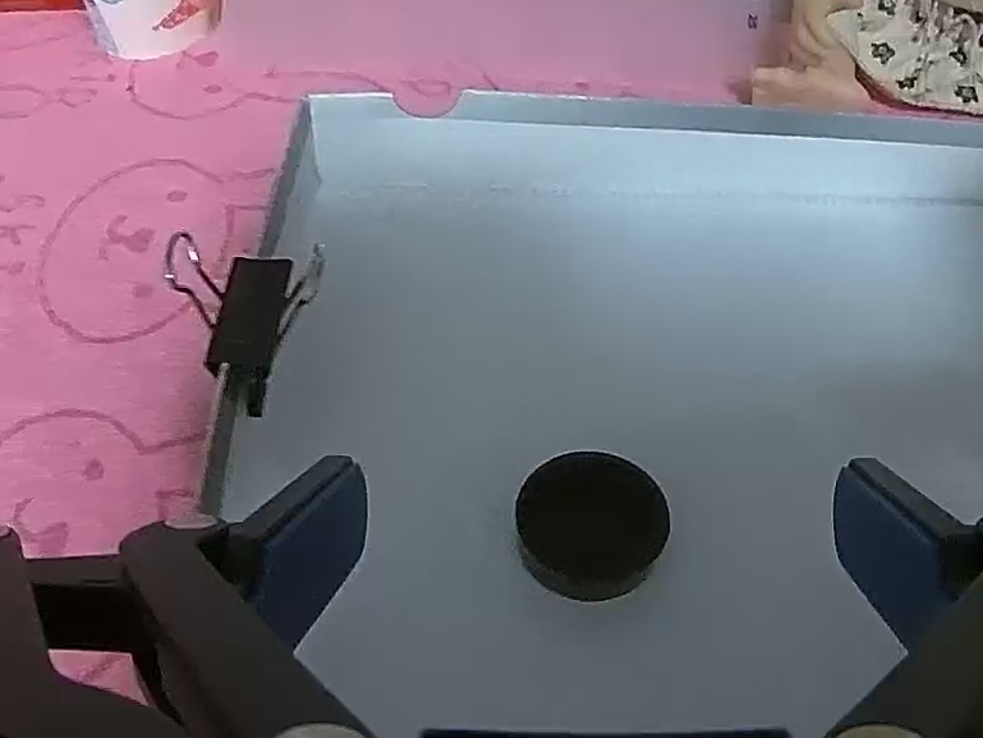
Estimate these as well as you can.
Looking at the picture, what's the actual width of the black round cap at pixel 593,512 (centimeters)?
3.4 centimeters
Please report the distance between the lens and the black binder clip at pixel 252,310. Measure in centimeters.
20.7 centimeters
